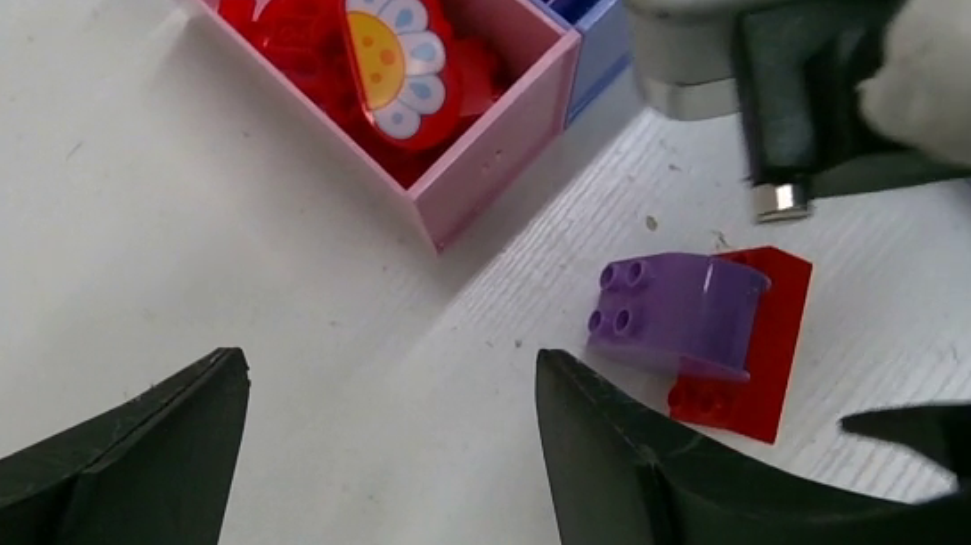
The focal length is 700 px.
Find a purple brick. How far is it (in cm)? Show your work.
Location: (676, 312)
Opposite edges: (601, 295), (750, 329)
Size in the image = √((750 − 601)² + (329 − 295)²) = 153 px
Actual size ≈ 4.8 cm
Distance from the camera = focal length × actual size / size in the image = 700 × 4.8 / 153 = 22.0 cm
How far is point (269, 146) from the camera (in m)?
0.30
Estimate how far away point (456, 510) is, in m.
0.26
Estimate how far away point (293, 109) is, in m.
0.28
